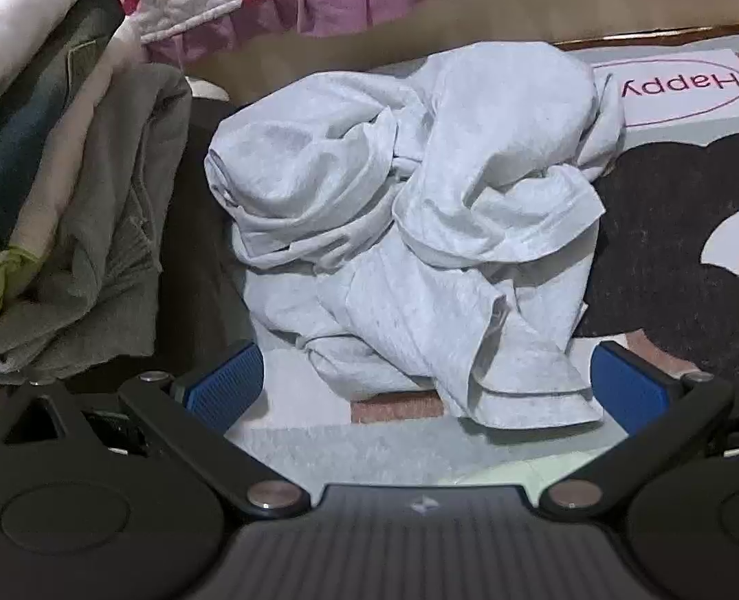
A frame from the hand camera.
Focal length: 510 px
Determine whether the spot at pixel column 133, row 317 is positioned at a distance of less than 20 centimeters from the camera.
no
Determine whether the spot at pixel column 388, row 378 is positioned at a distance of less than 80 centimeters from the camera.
yes
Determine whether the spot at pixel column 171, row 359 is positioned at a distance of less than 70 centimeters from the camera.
yes
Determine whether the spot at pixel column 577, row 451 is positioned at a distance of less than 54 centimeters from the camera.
yes
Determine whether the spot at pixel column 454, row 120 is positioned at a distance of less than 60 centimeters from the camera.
yes
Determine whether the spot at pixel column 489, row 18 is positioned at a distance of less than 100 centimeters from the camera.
yes
